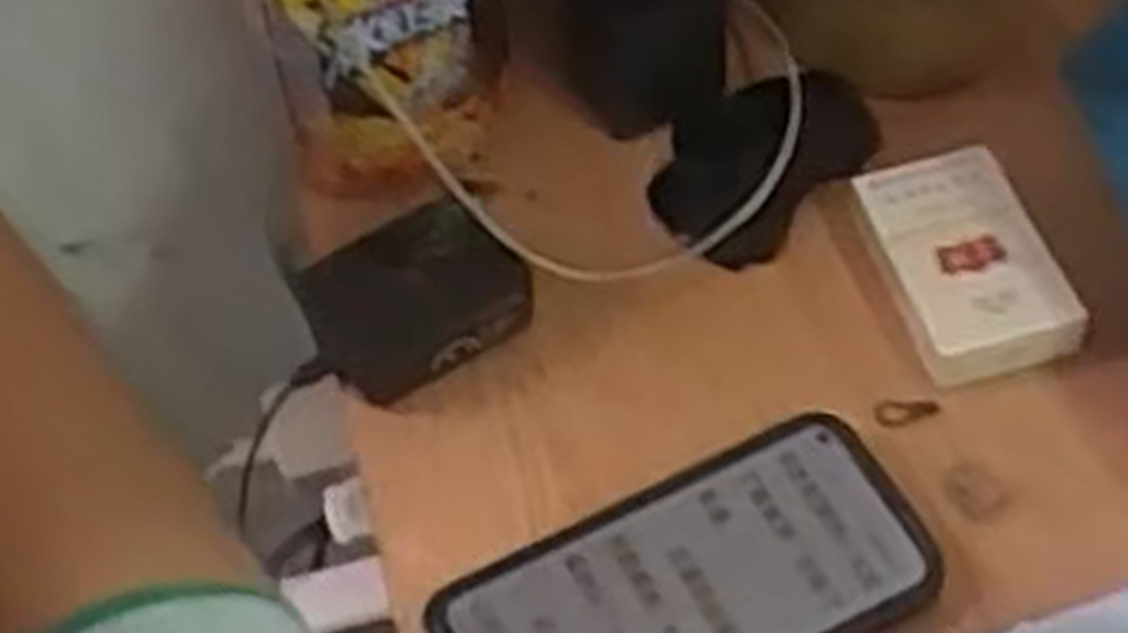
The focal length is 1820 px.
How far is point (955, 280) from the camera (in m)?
0.67
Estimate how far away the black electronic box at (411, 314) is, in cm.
69.7
